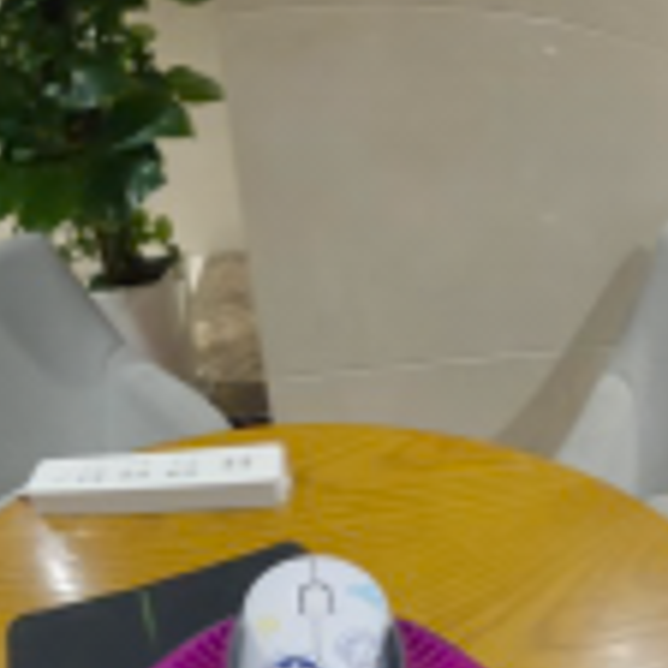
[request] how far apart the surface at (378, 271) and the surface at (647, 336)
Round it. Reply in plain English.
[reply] The distance is about 0.46 meters.
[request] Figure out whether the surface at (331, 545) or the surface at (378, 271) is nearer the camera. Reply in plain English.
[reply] The surface at (331, 545) sits closer.
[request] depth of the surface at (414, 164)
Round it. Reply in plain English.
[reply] Close to 0.77 meters.
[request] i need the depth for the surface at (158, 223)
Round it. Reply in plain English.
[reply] Somewhere near 1.69 meters.
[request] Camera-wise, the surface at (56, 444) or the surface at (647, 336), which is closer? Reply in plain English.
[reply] The surface at (647, 336), by the look of it.
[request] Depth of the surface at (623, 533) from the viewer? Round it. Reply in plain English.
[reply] The surface at (623, 533) sits about 0.34 meters away.
